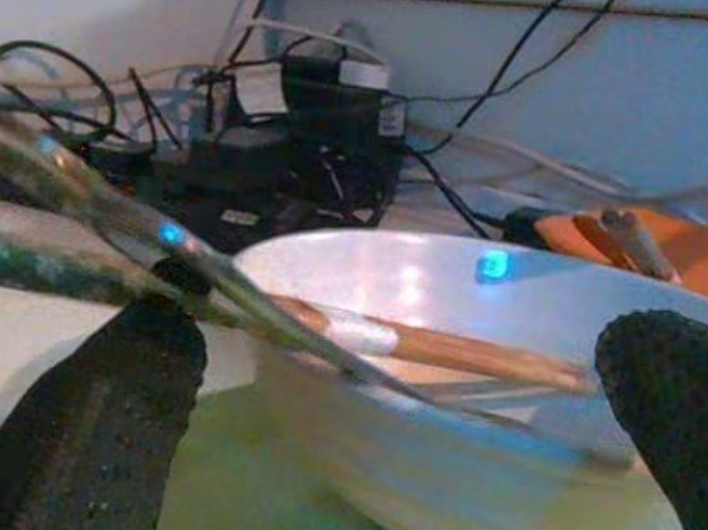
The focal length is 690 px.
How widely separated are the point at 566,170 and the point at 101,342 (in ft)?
1.77

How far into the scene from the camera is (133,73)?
23.65 inches

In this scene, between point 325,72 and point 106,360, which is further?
point 325,72

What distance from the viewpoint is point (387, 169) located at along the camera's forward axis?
0.63 m

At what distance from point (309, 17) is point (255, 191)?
35.9 centimetres

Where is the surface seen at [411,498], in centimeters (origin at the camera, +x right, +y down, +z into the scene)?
(1.1, 4.4, 12.8)

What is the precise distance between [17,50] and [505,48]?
0.41 meters

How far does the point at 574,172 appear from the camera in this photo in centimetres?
56.9

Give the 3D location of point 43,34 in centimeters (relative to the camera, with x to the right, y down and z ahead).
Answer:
(-25.8, -19.1, 57.4)

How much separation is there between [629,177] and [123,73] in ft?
1.50

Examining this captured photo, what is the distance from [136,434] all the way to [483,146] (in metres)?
0.58

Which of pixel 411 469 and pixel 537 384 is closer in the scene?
pixel 411 469

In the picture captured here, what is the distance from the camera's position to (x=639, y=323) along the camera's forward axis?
98mm

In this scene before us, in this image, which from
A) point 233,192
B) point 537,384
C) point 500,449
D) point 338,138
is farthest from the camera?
point 338,138

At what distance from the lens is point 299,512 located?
185 millimetres

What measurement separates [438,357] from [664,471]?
7.5 cm

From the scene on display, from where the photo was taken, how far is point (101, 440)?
68mm

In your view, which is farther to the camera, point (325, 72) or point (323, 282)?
point (325, 72)

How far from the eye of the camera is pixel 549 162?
1.907 ft

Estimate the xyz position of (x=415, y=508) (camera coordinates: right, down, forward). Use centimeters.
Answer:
(1.2, 4.6, 12.9)

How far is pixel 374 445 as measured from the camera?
126 mm

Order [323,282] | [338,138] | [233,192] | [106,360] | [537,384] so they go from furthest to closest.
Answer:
[338,138]
[233,192]
[323,282]
[537,384]
[106,360]

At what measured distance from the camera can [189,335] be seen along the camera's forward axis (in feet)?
0.30
